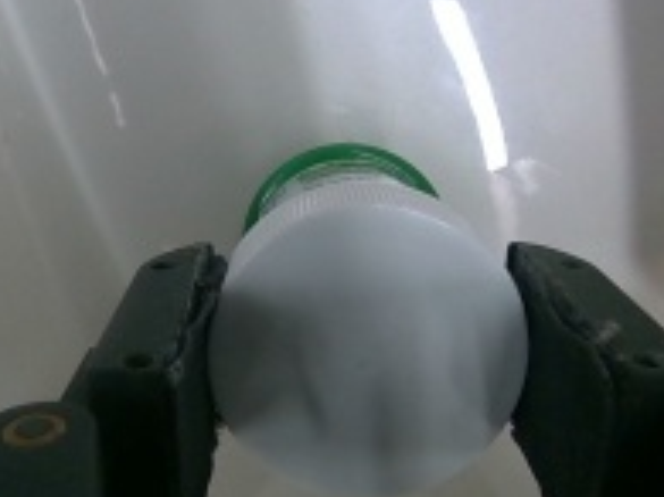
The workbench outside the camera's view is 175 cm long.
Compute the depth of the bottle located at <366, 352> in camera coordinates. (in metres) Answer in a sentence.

The depth is 0.089 metres.

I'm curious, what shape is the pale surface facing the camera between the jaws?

It is round, like a disc.

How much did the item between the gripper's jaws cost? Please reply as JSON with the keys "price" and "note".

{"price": null, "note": "The price can't be told from the photo."}

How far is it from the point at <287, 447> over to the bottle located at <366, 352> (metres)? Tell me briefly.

0.016 metres

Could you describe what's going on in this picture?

Two dark gripper jaws are positioned on either side of an object with a round, pale cap that faces the camera. Part of something green shows behind the cap. The background is a glossy, whitish surface with bright streaks of reflected light.

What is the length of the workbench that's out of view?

The workbench is 175 cm long.

